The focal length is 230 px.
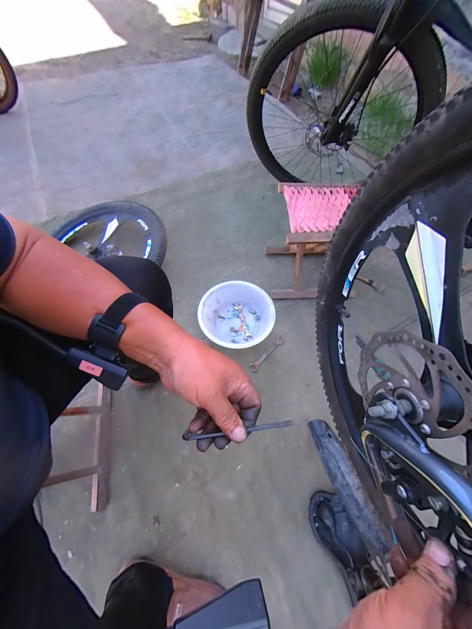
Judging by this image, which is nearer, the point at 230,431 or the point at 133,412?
the point at 230,431

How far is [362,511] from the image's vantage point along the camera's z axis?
1.472 feet

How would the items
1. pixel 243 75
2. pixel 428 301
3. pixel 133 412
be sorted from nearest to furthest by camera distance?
1. pixel 428 301
2. pixel 133 412
3. pixel 243 75

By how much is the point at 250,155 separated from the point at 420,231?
125.2 cm

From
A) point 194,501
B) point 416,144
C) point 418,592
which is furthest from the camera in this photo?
point 194,501

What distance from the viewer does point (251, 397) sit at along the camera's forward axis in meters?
0.264

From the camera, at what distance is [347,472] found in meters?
0.515

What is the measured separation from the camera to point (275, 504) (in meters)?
0.577

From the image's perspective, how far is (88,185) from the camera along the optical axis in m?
1.186

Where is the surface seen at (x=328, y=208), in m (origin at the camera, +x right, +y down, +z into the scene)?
(0.262, -0.303, 0.648)

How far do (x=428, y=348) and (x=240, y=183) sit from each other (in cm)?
118.1

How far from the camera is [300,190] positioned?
0.674 meters

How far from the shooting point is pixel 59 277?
0.250 meters

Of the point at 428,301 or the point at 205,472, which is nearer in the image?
the point at 428,301

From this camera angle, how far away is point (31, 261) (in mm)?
246

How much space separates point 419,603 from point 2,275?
44.1 cm

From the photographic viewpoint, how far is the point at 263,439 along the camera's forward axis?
0.652 meters

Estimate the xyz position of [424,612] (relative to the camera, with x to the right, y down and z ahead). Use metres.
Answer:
(0.127, 0.201, 0.154)

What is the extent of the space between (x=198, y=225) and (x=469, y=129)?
0.957 metres

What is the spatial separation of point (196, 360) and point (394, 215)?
28.6cm

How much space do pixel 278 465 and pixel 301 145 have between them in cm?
114.9

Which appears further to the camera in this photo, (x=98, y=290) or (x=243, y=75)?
(x=243, y=75)

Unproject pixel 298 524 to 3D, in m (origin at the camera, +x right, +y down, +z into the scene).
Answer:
(0.152, 0.511, 0.555)
